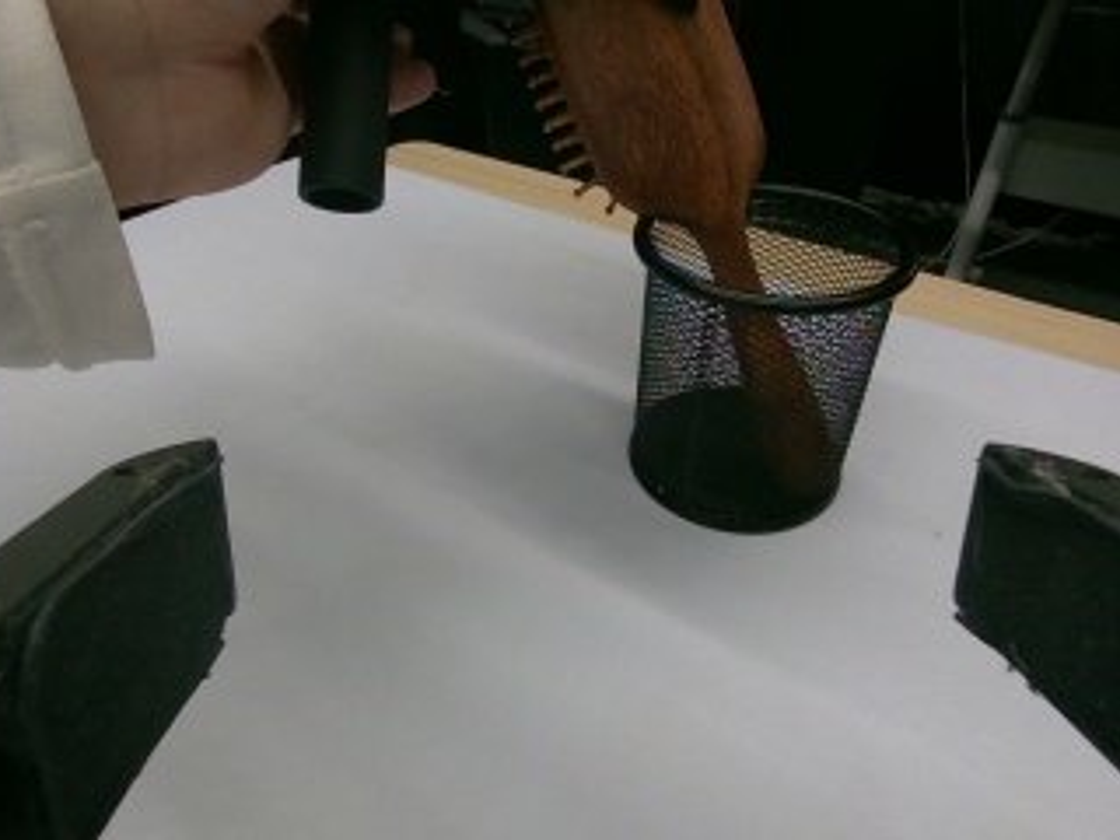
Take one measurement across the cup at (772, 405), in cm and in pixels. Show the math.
Physical size ≈ 12.5 cm
Endpoints: (770, 531), (776, 188)
Size in pixels = √((776 - 770)² + (531 - 188)²) = 343 px
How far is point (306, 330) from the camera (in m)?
0.39
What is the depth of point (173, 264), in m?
0.45
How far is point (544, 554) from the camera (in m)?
0.27
